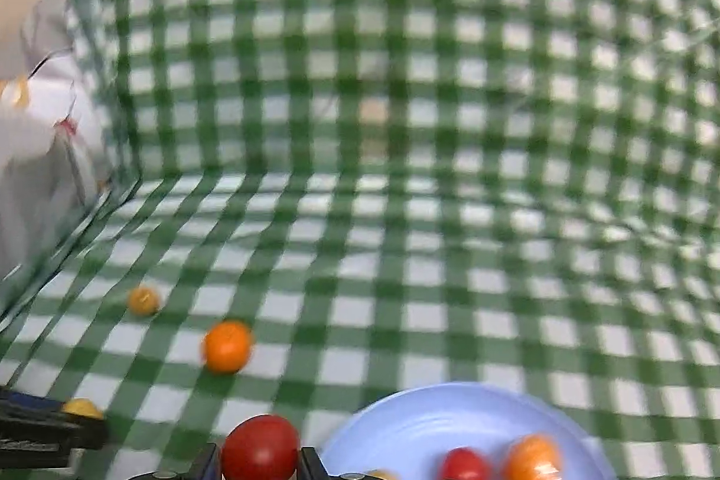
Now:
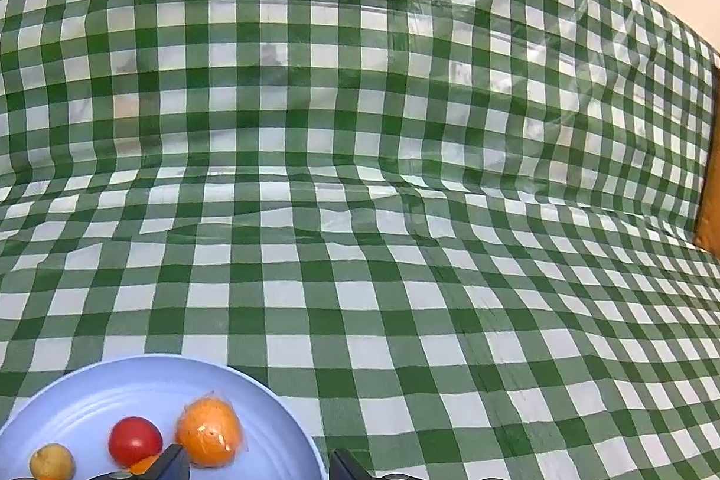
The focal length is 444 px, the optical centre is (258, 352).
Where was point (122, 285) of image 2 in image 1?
[407, 303]
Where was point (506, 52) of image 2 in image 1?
[710, 103]
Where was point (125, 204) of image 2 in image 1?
[384, 214]
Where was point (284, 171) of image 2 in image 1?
[527, 201]
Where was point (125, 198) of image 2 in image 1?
[383, 207]
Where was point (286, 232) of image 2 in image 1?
[550, 268]
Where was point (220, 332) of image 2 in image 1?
[516, 364]
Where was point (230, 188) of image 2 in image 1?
[486, 212]
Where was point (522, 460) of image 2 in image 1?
out of view
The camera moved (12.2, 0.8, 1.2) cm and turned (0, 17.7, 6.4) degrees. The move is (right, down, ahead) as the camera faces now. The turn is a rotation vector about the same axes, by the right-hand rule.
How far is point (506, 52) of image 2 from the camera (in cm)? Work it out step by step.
In image 1: (710, 103)
Lens distortion: too large to triangulate
Depth by eye ≈ 41.5 cm
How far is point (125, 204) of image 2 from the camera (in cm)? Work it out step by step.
In image 1: (384, 214)
Lens distortion: too large to triangulate
Depth by eye ≈ 45.4 cm
